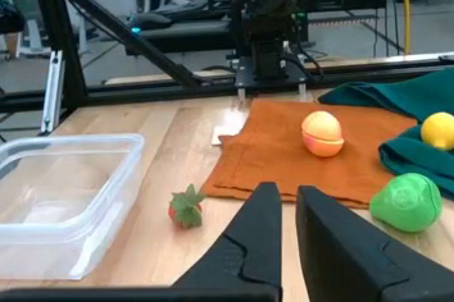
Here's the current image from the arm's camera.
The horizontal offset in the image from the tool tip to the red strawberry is 2.4 in left.
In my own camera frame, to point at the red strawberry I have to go down.
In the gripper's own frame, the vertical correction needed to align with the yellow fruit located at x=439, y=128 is 4.3 in down.
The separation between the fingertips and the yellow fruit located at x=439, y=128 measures 17.0 in.
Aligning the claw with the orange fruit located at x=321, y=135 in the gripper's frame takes 3.4 in right and 4.8 in down.
